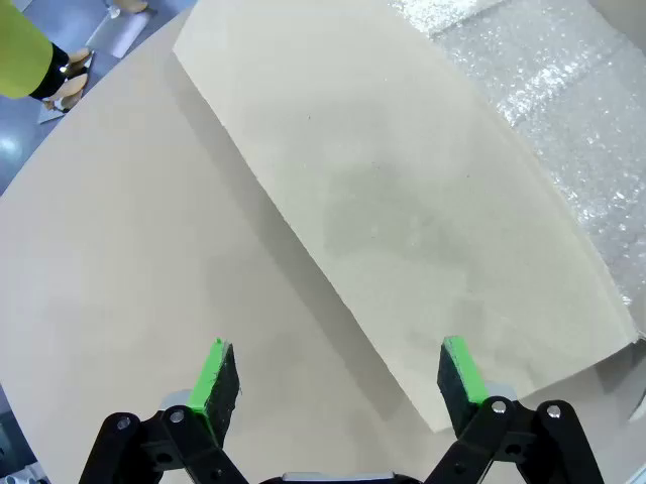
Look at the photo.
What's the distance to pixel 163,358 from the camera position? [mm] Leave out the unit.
256

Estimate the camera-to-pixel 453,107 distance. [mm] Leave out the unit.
148

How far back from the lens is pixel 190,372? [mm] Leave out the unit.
252

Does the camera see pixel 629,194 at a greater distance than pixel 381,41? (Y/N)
Y

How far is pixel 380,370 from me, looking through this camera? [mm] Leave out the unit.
233

